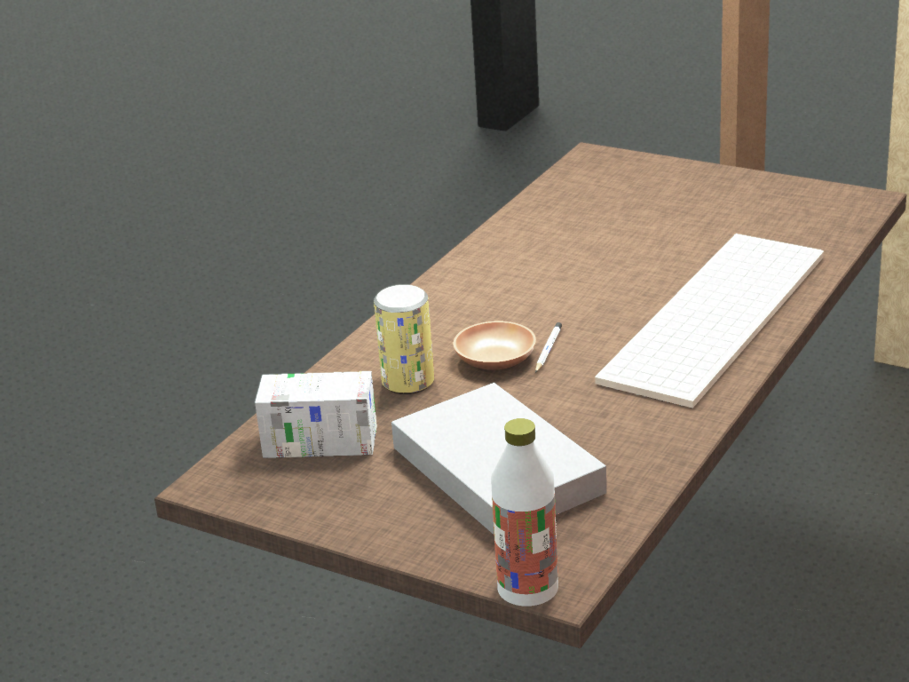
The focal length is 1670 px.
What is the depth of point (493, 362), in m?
2.062
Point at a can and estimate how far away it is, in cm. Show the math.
Location: (404, 339)
Edge pixels: (399, 285), (408, 394)
Apparent size = √((408 - 399)² + (394 - 285)²) = 109 px
True size ≈ 13.4 cm
Distance = focal length × true size / apparent size = 1670 × 13.4 / 109 = 205.3 cm
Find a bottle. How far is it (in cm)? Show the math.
Location: (524, 519)
Edge pixels: (492, 514), (554, 510)
Apparent size = √((554 - 492)² + (514 - 510)²) = 62 px
True size ≈ 6.1 cm
Distance = focal length × true size / apparent size = 1670 × 6.1 / 62 = 164.3 cm
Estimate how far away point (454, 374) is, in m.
2.094
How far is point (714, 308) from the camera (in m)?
2.168
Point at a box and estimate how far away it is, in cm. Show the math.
Location: (316, 415)
Edge pixels: (257, 417), (375, 412)
Apparent size = √((375 - 257)² + (417 - 412)²) = 118 px
True size ≈ 13.6 cm
Distance = focal length × true size / apparent size = 1670 × 13.6 / 118 = 192.5 cm
